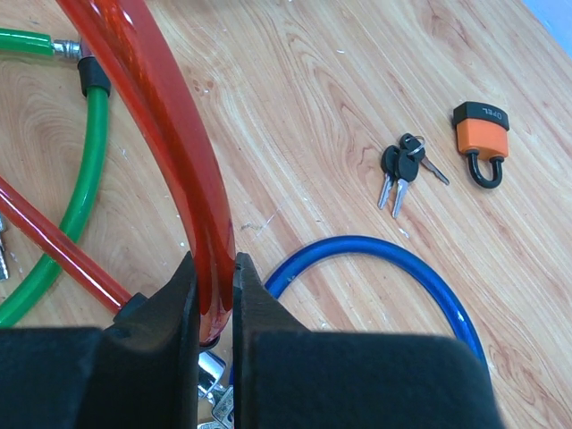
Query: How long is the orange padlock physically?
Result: 2.8 inches
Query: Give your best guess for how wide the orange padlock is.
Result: 1.6 inches
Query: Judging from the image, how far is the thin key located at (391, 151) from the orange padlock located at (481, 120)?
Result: 3.7 inches
